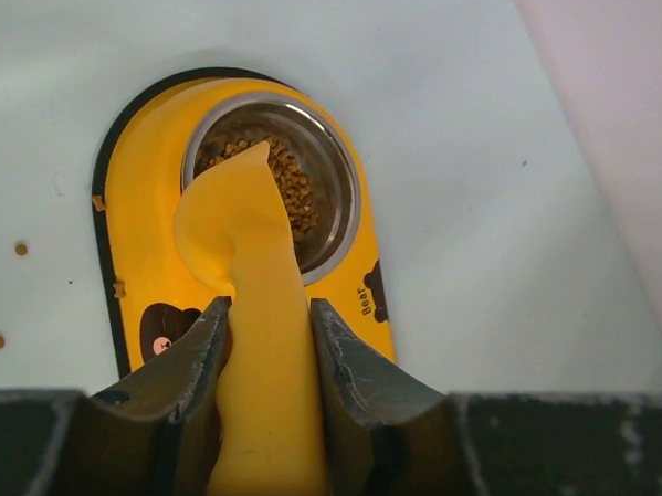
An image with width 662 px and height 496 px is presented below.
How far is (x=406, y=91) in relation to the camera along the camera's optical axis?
464 millimetres

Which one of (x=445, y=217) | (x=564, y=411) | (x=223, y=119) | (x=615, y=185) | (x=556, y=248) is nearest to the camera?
(x=564, y=411)

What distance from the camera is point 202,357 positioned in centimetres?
9.6

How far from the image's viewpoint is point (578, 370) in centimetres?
55.5

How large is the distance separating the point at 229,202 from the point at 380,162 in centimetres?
27.4

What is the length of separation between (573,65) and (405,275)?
35.2 cm

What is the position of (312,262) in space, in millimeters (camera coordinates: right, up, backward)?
(-14, -10, -331)

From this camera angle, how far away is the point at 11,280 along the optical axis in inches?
10.20

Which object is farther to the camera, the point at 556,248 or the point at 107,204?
the point at 556,248

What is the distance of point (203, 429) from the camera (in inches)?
2.97

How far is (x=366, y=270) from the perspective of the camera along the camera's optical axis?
35.1 centimetres

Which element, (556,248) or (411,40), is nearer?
(411,40)

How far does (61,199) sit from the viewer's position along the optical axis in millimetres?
280

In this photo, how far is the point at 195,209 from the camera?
17.7cm

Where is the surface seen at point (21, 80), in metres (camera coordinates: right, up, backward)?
(-0.192, 0.105, -0.276)

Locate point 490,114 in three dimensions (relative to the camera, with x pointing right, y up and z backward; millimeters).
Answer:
(168, 143, -529)

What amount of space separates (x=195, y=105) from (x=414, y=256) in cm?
23.8

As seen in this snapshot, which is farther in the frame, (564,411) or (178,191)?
(178,191)

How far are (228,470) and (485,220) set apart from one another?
0.447 meters

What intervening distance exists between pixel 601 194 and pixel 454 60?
0.274 m

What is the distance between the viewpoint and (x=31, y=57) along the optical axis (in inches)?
11.05

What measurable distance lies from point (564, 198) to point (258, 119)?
411 millimetres

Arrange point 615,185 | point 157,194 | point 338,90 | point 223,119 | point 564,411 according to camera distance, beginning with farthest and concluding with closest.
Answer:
point 615,185 > point 338,90 > point 223,119 > point 157,194 > point 564,411
